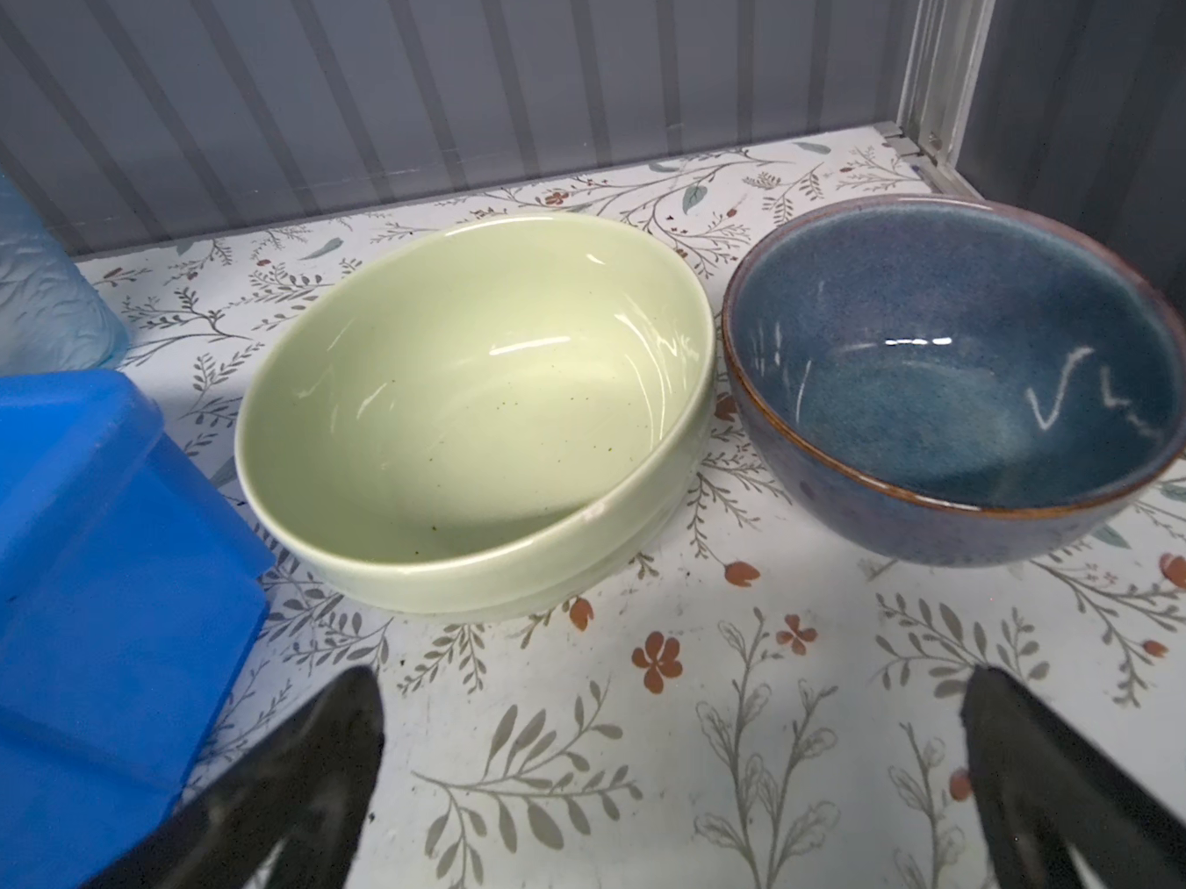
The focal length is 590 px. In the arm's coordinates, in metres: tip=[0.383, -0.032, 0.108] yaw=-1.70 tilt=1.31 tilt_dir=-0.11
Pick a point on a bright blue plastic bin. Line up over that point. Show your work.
Bright blue plastic bin: at (66, 605)
Where the gripper would land: (694, 847)
Offset right in the image ≈ -0.147 m
Offset up in the image ≈ 0.035 m
Image right, in the arm's axes = (cos(yaw), sin(yaw)) = (cos(-1.70), sin(-1.70)) = (-0.129, -0.992)
Image up, in the arm's axes = (-sin(yaw), cos(yaw)) = (0.992, -0.129)
Move = offset right × image right + offset up × image up = -0.147 × (-0.129, -0.992) + 0.035 × (0.992, -0.129) = (0.054, 0.141) m
Target = tip + move = (0.383, -0.032) + (0.054, 0.141) = (0.437, 0.109) m
Distance to move = √(0.054² + 0.141²) = 0.151 m
Lined up to begin with (within 0.02 m)? 0.151 ≥ 0.02, so no
